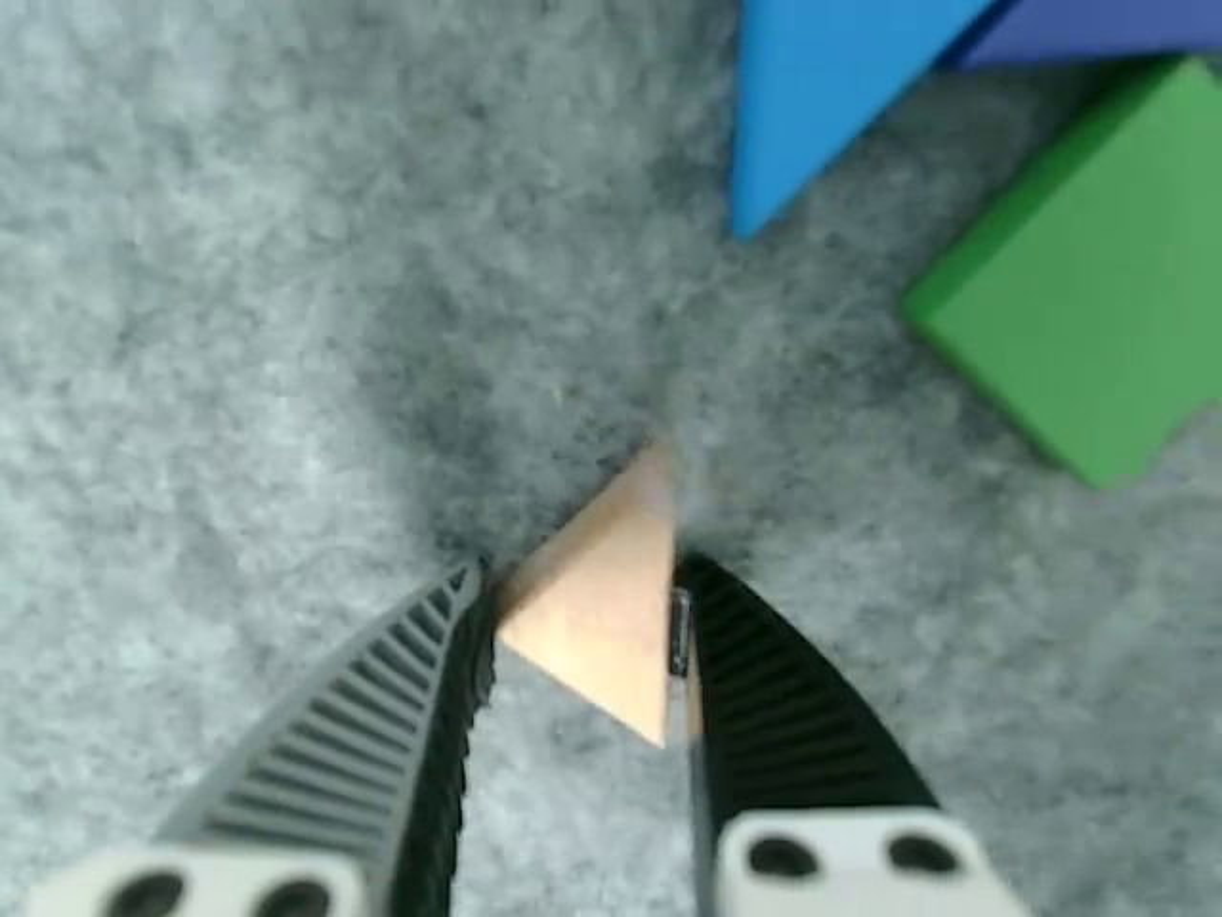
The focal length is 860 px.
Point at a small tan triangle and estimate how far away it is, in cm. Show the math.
Pixel: (590, 621)
Opposite edges: (505, 587), (669, 594)
Span in the image = sqrt((669 - 505)^2 + (594 - 587)^2) = 164 px
Actual span ≈ 2.2 cm
Distance from the camera = focal length * actual span / span in the image = 860 * 2.2 / 164 = 11.5 cm
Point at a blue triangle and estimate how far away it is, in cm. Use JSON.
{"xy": [829, 86], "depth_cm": 8.2}
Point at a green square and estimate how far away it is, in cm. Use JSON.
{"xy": [1079, 318], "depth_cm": 9.4}
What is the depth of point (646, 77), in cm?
8.9
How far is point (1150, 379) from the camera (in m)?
0.098
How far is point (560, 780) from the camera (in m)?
0.136
